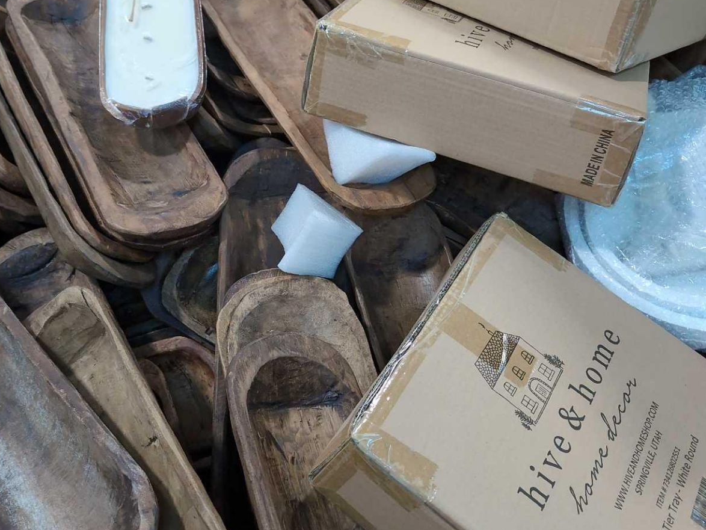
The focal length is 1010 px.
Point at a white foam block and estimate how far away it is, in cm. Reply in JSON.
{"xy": [369, 156], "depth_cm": 103.5}
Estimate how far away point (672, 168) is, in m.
1.110
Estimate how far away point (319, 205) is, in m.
1.104
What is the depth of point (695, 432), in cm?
90.9
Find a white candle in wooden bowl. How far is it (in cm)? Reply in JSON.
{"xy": [149, 3], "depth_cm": 125.1}
